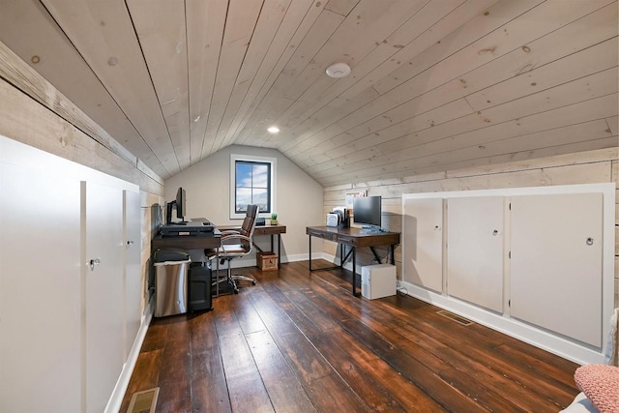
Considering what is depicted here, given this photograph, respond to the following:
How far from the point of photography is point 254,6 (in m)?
0.99

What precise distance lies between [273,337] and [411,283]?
1932 mm

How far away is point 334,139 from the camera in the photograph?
3447 millimetres

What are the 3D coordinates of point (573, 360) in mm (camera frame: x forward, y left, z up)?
(1979, -1946, -1135)

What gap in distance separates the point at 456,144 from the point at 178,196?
303 centimetres

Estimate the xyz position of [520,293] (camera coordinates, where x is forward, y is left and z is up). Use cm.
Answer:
(231, -182, -75)

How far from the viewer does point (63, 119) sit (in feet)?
3.07

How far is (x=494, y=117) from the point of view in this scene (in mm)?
1996

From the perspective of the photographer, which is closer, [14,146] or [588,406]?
[14,146]

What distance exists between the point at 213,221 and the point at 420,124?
3.71 m

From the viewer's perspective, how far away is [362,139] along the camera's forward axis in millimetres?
3105

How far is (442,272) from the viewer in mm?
2984

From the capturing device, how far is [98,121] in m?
1.25

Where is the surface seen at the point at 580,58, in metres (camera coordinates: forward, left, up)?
(1.43, -1.44, 0.79)

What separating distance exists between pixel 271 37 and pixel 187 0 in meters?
0.62

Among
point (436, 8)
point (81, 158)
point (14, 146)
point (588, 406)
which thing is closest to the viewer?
point (14, 146)

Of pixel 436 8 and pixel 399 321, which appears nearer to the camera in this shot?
pixel 436 8

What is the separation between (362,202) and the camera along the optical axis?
3.90 metres

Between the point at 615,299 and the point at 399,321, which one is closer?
the point at 615,299

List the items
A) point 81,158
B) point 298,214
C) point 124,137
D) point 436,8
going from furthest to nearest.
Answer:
point 298,214
point 124,137
point 436,8
point 81,158

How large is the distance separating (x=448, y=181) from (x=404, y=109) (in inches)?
42.6

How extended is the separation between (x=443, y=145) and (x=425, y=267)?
145cm

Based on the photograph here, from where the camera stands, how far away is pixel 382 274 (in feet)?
10.8
